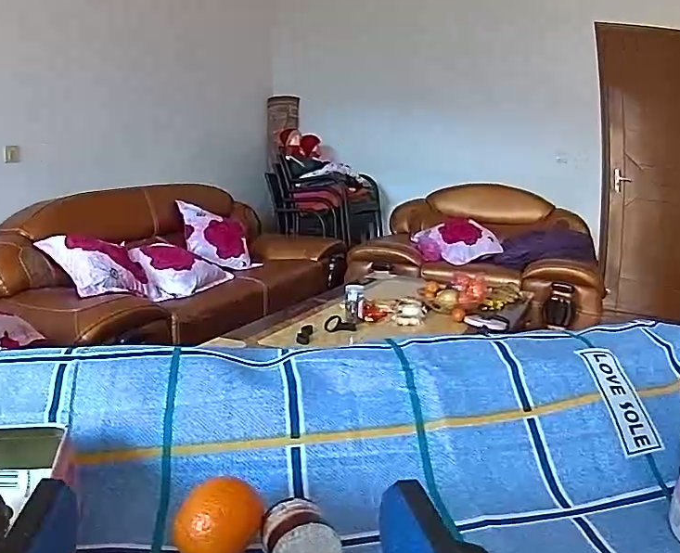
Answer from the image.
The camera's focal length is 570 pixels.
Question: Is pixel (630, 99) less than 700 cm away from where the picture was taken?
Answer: yes

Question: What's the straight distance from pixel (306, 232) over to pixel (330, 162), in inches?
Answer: 22.4 in

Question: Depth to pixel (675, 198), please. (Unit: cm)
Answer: 367.1 cm

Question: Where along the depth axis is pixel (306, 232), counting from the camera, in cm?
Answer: 402.8 cm

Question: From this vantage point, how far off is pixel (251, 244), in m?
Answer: 3.534 m

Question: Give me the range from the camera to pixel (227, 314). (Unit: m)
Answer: 2.461 m

